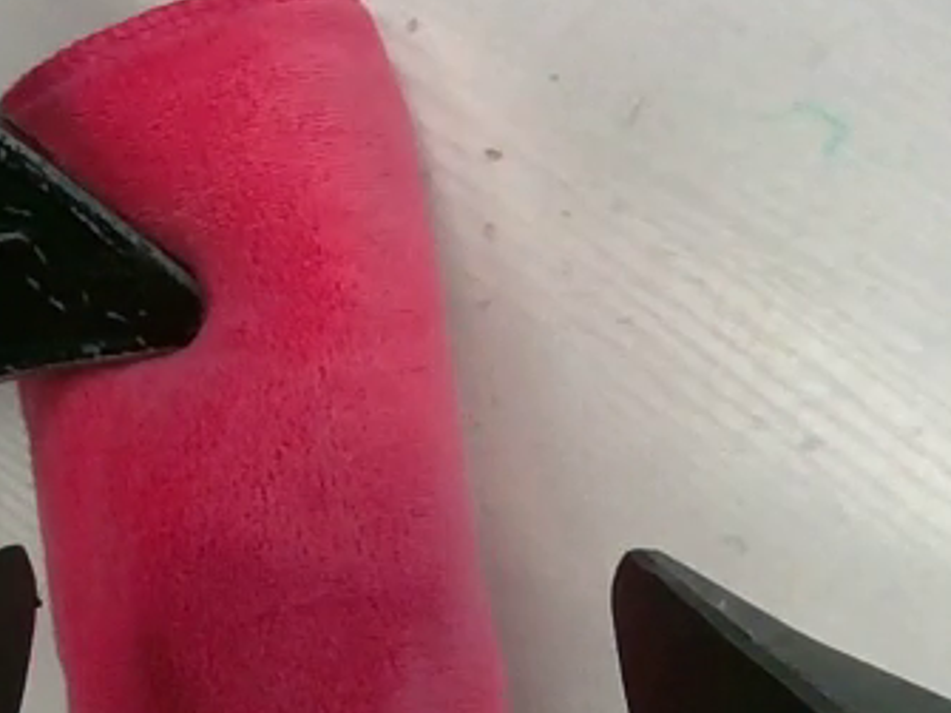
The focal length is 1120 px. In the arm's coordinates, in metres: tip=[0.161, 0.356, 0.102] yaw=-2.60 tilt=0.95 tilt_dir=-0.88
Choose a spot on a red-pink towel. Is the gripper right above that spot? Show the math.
Red-pink towel: pixel (256, 512)
Going straight down, the gripper lands at: (367, 565)
Offset right in the picture ≈ -0.018 m
Offset up in the picture ≈ 0.009 m
Picture right, in the arm's axes = (cos(yaw), sin(yaw)) = (cos(-2.60), sin(-2.60)) = (-0.857, -0.516)
Picture up, in the arm's axes = (-sin(yaw), cos(yaw)) = (0.516, -0.857)
Move = offset right × picture right + offset up × picture up = -0.018 × (-0.857, -0.516) + 0.009 × (0.516, -0.857) = (0.020, 0.002) m
Goal = tip + move = (0.161, 0.356) + (0.020, 0.002) = (0.181, 0.358) m
Length of the move = √(0.020² + 0.002²) = 0.02010 m
Lined up (within 0.02 m)? 0.02010 ≥ 0.02, so no
